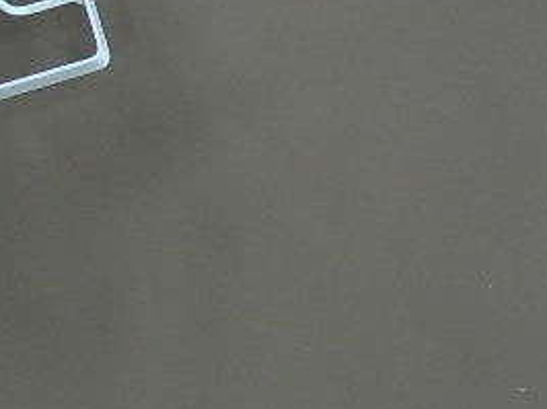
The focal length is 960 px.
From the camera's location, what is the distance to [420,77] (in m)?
0.383

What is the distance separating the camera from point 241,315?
379 millimetres

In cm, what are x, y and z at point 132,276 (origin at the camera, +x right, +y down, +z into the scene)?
(-5.3, 2.7, 38.2)

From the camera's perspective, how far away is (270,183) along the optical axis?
38.3 centimetres

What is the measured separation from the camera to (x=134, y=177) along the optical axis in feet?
1.265

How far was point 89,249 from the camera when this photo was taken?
38.4 cm

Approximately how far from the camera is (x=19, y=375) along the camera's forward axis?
1.251 feet

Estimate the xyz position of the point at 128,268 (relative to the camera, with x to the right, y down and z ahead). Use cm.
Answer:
(-5.4, 2.4, 38.3)

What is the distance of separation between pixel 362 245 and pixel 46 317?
4.81 inches

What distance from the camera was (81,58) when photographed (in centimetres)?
38.8

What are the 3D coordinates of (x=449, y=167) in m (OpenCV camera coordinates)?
(0.070, -0.015, 0.380)

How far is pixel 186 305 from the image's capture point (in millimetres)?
380

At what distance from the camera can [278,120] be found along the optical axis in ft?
1.261

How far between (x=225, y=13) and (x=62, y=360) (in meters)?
0.147

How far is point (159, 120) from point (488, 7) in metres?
0.141

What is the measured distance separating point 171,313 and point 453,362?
11.0 centimetres

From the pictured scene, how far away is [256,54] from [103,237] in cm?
9.2

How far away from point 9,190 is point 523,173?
0.200 m
